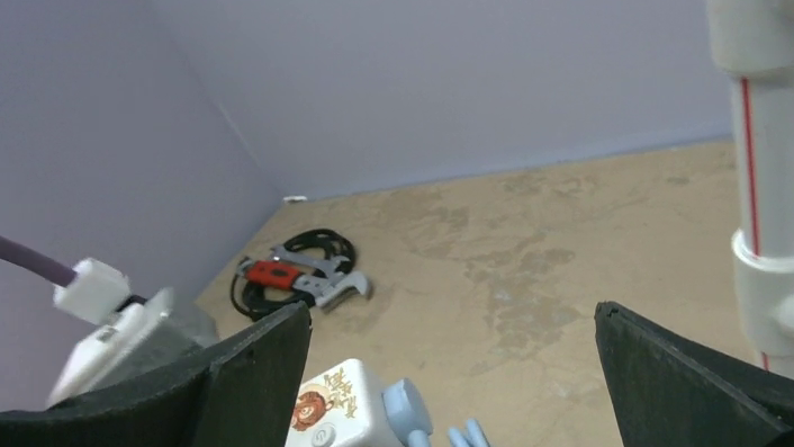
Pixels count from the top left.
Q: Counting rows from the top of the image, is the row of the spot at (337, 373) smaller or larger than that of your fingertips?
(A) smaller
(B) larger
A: (B)
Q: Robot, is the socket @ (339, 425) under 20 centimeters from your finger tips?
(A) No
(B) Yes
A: (B)
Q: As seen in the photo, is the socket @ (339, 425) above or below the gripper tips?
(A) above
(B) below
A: (B)
